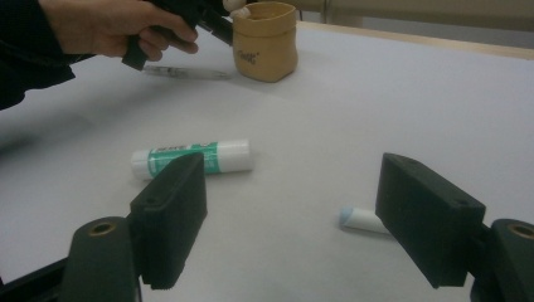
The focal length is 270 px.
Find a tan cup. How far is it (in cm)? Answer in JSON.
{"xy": [266, 58], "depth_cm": 33.0}
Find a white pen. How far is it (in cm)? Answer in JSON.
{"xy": [193, 73], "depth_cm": 37.9}
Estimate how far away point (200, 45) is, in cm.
48.1
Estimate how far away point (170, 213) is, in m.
0.07
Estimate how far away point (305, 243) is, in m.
0.18
